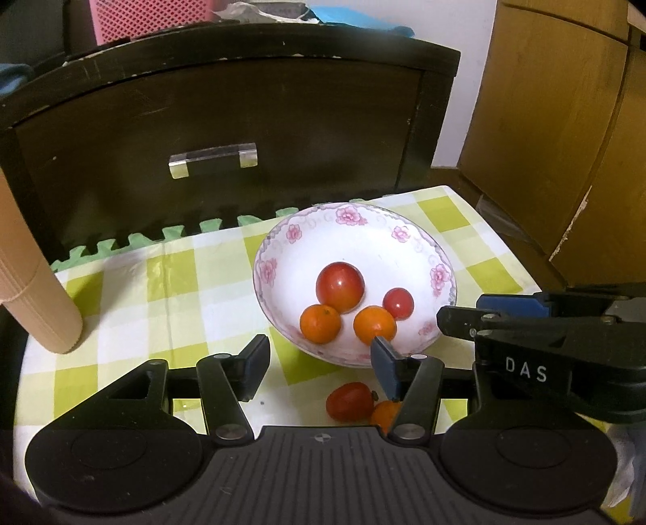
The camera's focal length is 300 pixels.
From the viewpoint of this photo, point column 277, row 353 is 9.7 inches away.
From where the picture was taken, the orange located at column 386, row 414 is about 7.7 inches away.
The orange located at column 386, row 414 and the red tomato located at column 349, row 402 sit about 1.1 inches from each other.
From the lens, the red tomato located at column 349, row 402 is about 7.9 inches away.
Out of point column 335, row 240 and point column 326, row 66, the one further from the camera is point column 335, row 240.
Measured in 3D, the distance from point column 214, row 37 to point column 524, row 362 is 12.2 inches.
